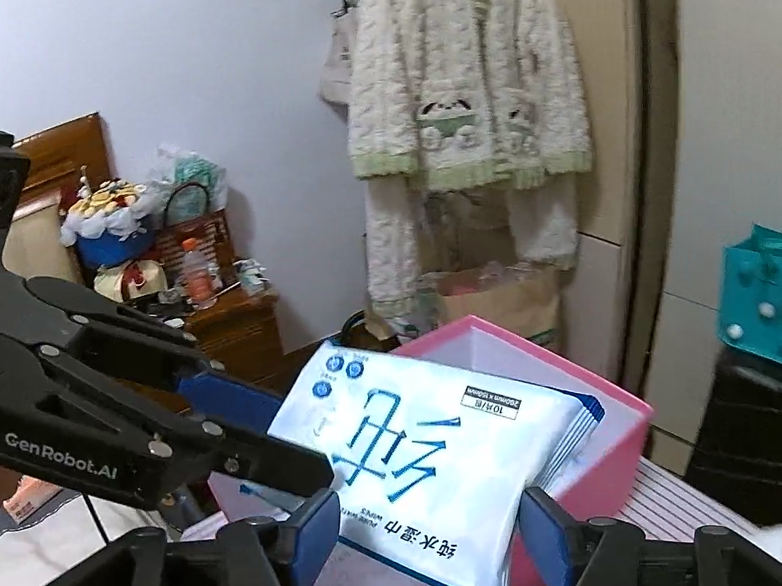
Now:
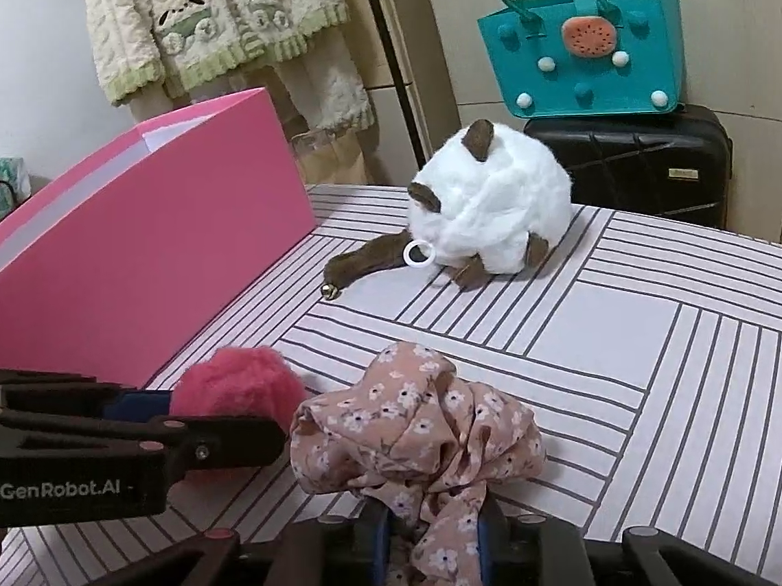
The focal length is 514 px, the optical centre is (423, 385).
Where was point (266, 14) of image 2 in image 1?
[520, 138]
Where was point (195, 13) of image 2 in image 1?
[460, 116]
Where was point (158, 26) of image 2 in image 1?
[421, 114]
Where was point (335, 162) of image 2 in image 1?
[533, 297]
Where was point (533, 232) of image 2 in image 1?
out of view
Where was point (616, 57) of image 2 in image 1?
out of view
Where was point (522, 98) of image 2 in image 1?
[735, 329]
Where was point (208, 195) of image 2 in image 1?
[593, 497]
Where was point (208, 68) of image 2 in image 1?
[457, 176]
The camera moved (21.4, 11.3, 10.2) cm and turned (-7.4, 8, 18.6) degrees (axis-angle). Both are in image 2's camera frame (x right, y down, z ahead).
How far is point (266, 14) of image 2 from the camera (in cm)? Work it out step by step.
Match in image 1: (520, 138)
Lens distortion: too large to triangulate
Depth ≈ 87.3 cm
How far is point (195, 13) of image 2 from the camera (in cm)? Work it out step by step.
Match in image 1: (460, 116)
Lens distortion: too large to triangulate
Depth ≈ 75.7 cm
